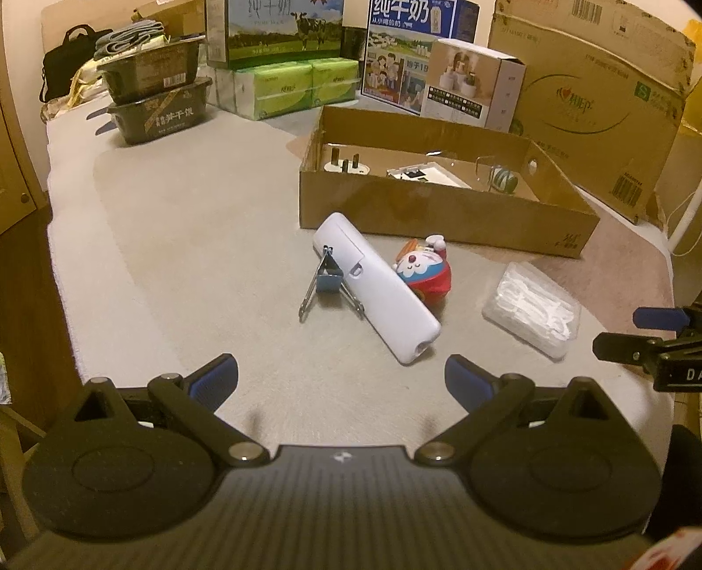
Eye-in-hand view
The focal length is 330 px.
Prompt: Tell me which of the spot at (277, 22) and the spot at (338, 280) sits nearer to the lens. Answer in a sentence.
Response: The spot at (338, 280) is closer.

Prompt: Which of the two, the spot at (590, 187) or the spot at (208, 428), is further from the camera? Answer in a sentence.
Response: The spot at (590, 187) is the more distant one.

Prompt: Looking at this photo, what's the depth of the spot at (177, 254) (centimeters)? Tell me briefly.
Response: 28.4 cm, roughly.

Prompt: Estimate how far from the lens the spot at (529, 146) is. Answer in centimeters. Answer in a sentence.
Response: The camera is 43.3 cm from the spot at (529, 146).

